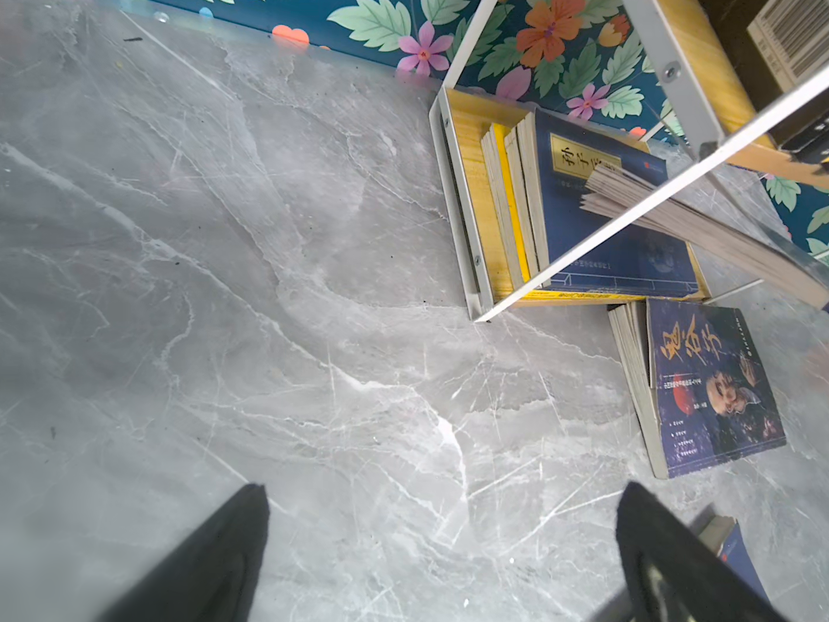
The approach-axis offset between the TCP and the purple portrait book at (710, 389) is 24.7 centimeters.
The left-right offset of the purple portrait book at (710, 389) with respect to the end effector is 27.5 centimeters to the right.
